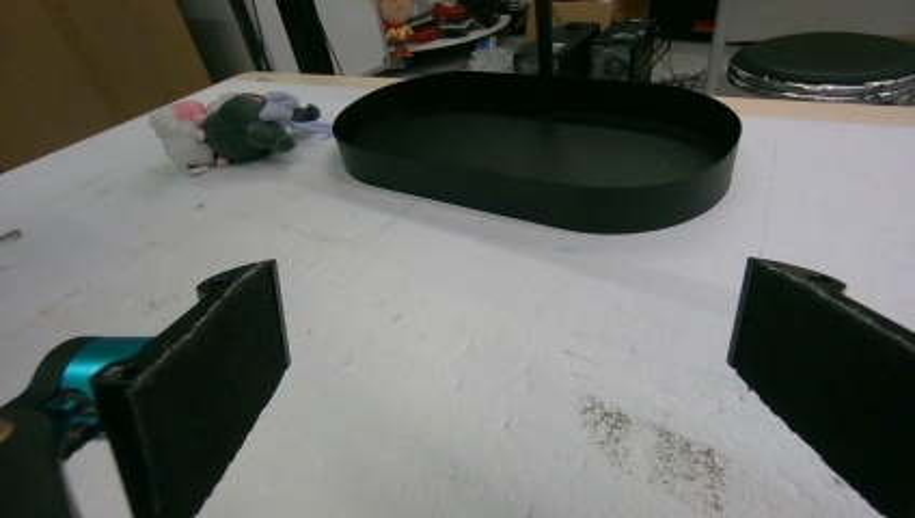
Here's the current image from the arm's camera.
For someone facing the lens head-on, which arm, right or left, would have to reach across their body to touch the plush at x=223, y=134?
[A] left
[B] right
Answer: [A]
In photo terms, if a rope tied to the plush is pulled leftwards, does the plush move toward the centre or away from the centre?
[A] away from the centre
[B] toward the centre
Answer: [A]
